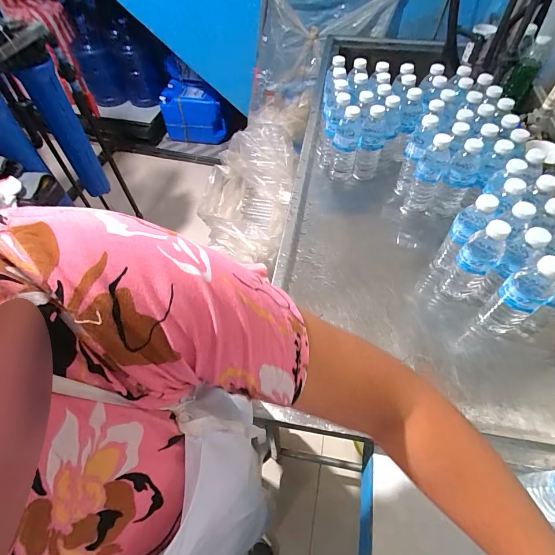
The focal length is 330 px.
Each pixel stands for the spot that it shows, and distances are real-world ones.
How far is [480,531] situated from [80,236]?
0.362 meters

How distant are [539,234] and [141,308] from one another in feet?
1.879

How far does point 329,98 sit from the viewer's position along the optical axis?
895 millimetres

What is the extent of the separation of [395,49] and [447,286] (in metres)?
1.382

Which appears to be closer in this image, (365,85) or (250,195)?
(365,85)

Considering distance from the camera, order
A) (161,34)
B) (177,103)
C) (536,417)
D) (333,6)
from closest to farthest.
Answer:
(536,417) < (333,6) < (161,34) < (177,103)

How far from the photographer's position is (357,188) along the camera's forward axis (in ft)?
2.825

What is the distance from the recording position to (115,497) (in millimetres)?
185

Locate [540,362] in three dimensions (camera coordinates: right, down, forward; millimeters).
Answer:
(476, 154, 590)

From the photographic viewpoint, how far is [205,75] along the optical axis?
197.2cm

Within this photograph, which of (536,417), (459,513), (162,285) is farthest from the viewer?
(536,417)

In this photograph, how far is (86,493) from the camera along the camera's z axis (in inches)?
6.77

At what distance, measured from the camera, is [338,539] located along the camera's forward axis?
111.2cm

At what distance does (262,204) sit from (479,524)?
1.245 m

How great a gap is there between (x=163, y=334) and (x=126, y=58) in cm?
283.7

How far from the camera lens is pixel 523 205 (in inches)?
21.17

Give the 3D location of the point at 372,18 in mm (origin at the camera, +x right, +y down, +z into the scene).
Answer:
(431, -1171, 1473)

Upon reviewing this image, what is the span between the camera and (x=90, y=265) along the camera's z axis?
0.165m

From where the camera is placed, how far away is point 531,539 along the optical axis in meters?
0.253

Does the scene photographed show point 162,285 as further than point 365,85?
No

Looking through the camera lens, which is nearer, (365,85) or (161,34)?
(365,85)

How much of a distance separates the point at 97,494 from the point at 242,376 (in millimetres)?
98

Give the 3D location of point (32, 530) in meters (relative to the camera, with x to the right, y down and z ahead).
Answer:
(-0.117, 0.120, 0.155)
